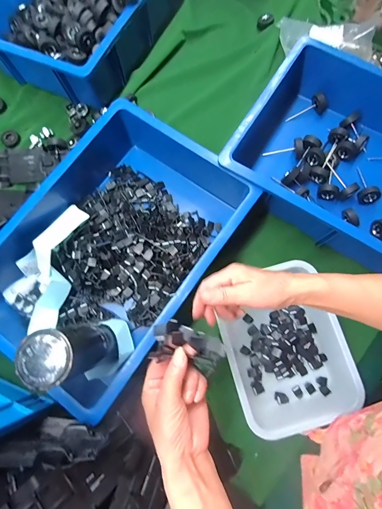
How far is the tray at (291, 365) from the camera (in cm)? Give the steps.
Edge pixels: (262, 309), (304, 434)
True size ≈ 22.5 cm
Size in pixels = √((304 - 262)² + (434 - 309)²) = 132 px
Focal length ≈ 290 px
Depth = focal length · true size / size in pixels = 290 · 22.5 / 132 = 49.4 cm
